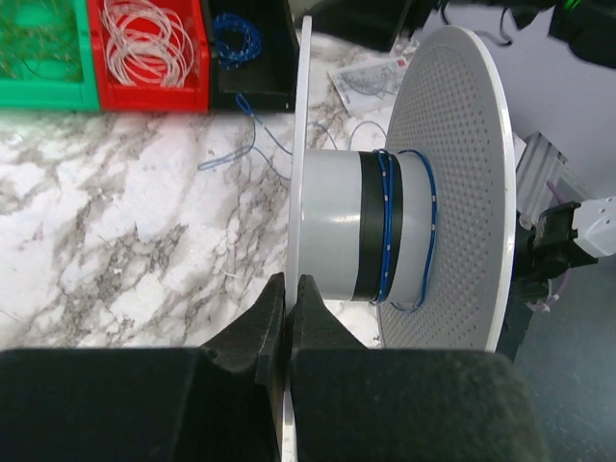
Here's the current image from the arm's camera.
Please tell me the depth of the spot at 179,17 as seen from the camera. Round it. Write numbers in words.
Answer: Fifty-one centimetres.
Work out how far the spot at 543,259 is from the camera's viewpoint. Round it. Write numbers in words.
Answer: Fifty-three centimetres.
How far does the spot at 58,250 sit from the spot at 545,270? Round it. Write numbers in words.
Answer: Sixty-two centimetres.
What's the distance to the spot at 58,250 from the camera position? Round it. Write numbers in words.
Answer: Forty centimetres.
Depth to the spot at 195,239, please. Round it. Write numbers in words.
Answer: Forty-five centimetres.
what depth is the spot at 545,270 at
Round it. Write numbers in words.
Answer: Fifty-four centimetres.
